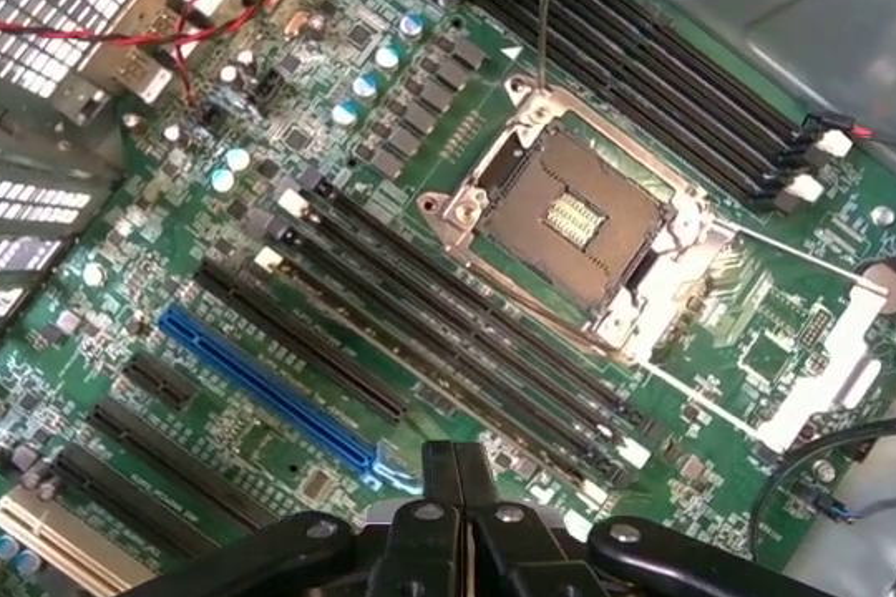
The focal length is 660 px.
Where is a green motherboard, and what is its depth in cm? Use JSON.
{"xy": [740, 345], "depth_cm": 24.9}
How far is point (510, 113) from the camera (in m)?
0.25
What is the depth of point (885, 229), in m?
0.26
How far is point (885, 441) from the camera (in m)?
0.25
